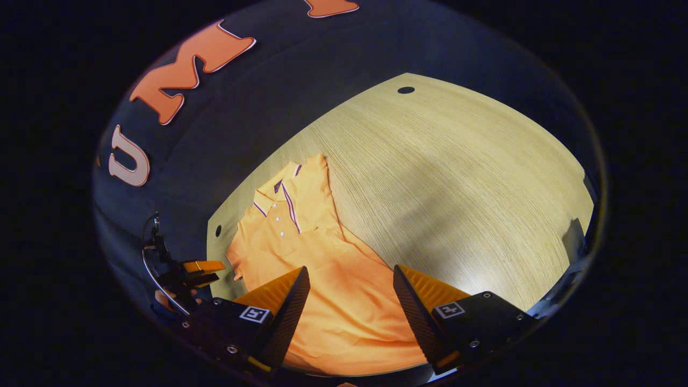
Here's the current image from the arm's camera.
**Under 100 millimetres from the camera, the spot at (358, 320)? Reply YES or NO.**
NO.

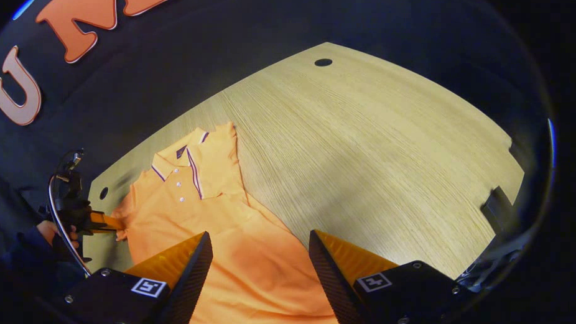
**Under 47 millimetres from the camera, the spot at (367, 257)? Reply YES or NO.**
NO.

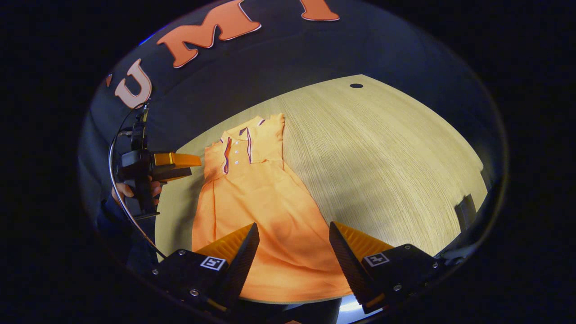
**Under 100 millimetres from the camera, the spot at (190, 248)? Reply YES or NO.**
NO.

